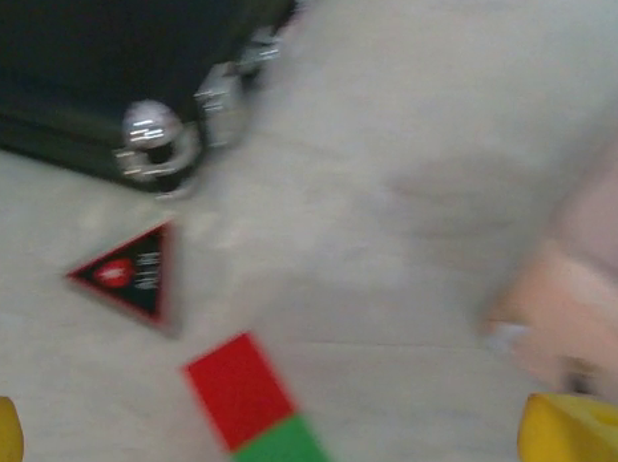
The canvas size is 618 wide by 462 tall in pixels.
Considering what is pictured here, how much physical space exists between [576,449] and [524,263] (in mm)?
200

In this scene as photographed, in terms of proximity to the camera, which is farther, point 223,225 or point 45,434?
point 223,225

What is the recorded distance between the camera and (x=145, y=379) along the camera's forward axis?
23.2 cm

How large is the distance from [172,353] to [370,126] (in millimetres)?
172

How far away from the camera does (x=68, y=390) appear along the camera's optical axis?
227 mm

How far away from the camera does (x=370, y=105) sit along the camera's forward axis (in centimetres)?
32.2

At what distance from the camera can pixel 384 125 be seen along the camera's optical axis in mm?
314

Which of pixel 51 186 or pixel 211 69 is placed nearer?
pixel 211 69

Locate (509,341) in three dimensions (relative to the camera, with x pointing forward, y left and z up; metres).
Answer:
(0.237, -0.088, -0.049)

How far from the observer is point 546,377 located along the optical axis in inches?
9.26

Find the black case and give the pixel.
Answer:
(48, 28)

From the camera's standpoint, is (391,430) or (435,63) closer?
(391,430)

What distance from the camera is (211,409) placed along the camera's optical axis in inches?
7.73

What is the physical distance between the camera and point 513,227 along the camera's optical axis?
0.281 metres

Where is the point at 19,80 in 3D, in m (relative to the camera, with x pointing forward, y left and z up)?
(0.233, 0.136, 0.071)

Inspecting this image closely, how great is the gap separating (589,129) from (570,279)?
0.559 feet

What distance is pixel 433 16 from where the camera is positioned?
0.367m

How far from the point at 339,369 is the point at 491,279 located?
8.9 cm
